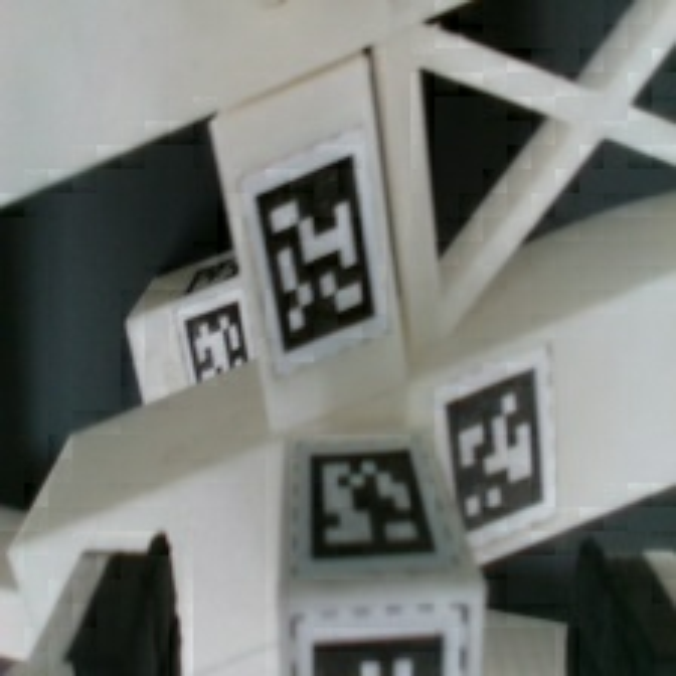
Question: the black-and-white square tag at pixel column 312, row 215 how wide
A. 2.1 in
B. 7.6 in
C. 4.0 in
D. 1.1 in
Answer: D

